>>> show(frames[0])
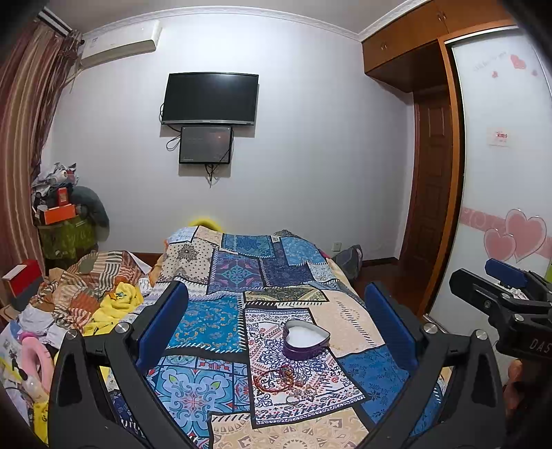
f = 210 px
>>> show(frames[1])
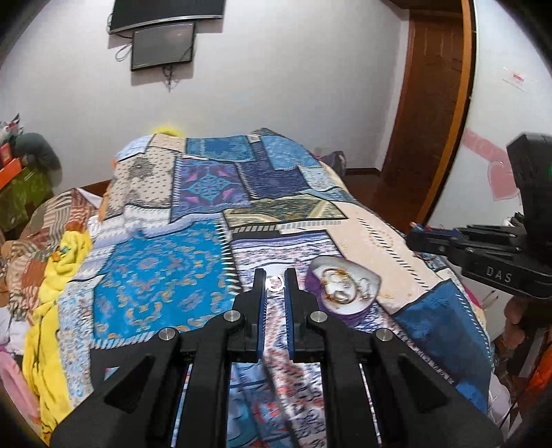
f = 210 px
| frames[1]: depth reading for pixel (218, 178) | 0.57 metres |
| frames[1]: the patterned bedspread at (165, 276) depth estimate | 0.25 metres |
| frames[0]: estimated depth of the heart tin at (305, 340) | 0.37 metres |
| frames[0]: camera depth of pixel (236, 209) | 1.65 metres |
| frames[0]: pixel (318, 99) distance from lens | 1.58 metres |
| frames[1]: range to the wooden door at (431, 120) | 1.32 metres |
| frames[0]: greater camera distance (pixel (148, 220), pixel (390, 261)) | pixel (390, 261) |
